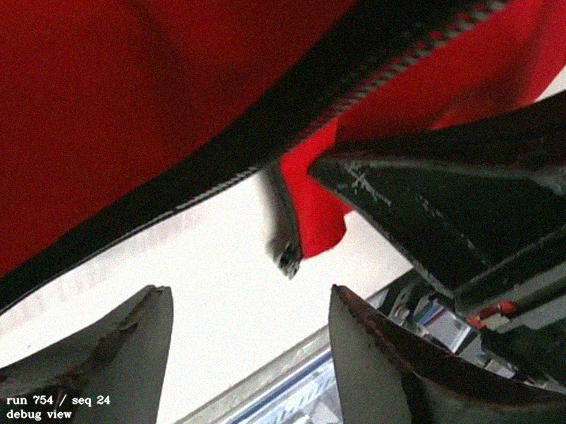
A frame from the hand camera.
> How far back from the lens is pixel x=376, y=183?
The depth is 19.0 cm.
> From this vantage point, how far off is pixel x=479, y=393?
6.8 cm, roughly.
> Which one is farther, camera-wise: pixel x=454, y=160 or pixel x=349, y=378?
Pixel x=454, y=160 lies farther out.
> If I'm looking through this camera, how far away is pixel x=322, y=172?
I'd say 19.4 cm.
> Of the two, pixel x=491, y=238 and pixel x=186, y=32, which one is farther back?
Pixel x=491, y=238 is further.
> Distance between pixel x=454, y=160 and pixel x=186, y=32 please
Roughly 10.5 cm in a straight line.
